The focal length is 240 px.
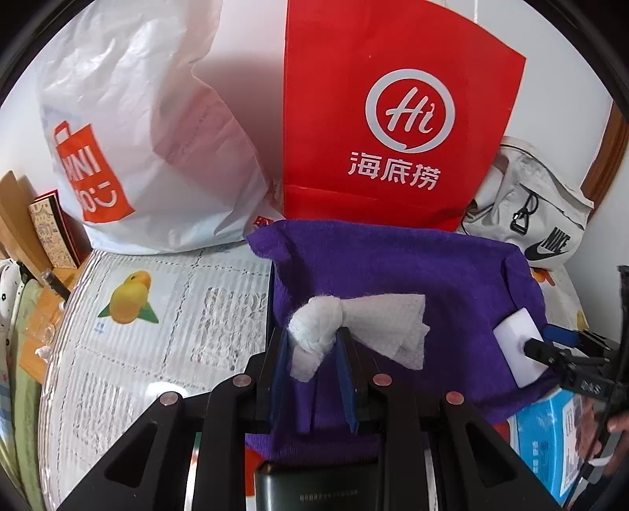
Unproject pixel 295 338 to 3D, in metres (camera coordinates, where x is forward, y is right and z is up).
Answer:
(0.112, -0.007, -0.031)

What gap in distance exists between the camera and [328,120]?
182 mm

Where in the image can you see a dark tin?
(322, 488)

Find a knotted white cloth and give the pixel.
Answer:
(319, 330)

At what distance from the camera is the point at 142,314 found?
0.639 feet

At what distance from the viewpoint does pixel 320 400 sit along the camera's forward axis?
16.8 centimetres

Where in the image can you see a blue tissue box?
(547,444)

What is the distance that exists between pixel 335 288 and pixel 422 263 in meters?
0.109

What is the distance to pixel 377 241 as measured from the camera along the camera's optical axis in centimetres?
24.4

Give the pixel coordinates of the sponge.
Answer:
(519, 346)

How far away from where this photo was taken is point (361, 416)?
0.064 meters

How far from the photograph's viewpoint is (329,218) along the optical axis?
0.271m

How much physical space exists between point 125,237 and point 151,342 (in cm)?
10.8

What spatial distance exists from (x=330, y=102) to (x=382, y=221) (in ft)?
0.482

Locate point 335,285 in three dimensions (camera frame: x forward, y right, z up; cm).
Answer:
(23.3, 2.4, -1.2)

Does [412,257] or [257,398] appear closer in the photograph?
[257,398]

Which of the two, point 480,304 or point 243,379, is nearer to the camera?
point 243,379

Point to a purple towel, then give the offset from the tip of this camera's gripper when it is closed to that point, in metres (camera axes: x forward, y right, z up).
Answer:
(393, 275), offset (0.114, 0.088, 0.032)

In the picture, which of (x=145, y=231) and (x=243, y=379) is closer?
(x=243, y=379)

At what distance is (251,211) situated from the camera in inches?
9.65

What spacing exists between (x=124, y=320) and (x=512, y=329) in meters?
0.404

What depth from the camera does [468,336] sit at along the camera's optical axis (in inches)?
8.25

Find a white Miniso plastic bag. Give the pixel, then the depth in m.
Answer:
[138,130], 0.103 m
